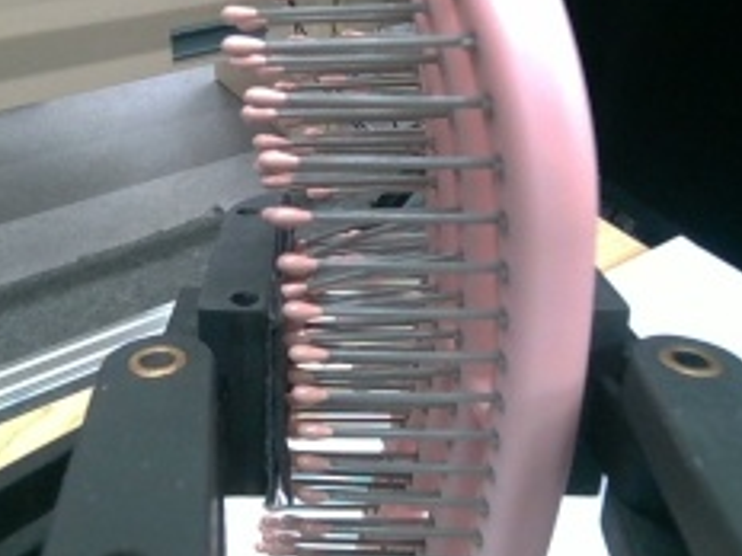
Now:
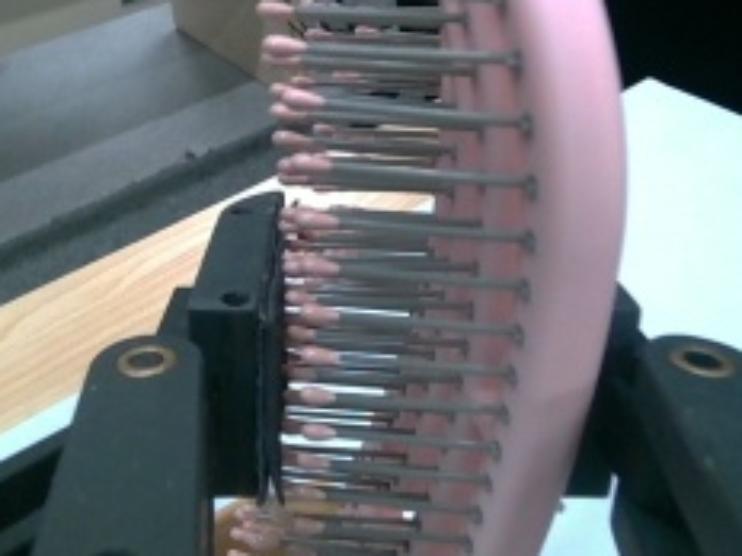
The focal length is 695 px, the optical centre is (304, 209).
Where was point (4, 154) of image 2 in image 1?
[38, 187]
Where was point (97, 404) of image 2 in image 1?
on the gripper
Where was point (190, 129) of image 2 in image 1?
[219, 183]
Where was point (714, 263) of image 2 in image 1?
hidden
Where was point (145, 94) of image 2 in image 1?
[180, 142]
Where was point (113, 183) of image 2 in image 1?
[140, 229]
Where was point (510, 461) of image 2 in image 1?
moved
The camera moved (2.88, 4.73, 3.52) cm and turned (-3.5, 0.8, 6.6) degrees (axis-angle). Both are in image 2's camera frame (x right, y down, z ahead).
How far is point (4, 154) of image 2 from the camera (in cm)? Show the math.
Match in image 1: (38, 187)
Lens distortion: small
With the camera's turn undone = (38, 187) rotated by (3.5, -0.8, -6.6) degrees = (23, 176)
Parallax in y = 176 - 154 = 22 px
Pixels from centre = 176 - 209 = -33 px
Depth = (focal length * move down - pixels from centre * move ahead) / parallax = (695 * 4.73 - (-33) * 3.52) / 22 = (3287.35 - (-116.16)) / 22 = 3403.51 / 22 = 154.7 cm
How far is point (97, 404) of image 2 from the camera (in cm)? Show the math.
Match in image 1: it moves with the camera, so can't triangulate
Estimated depth ~ 6.5 cm
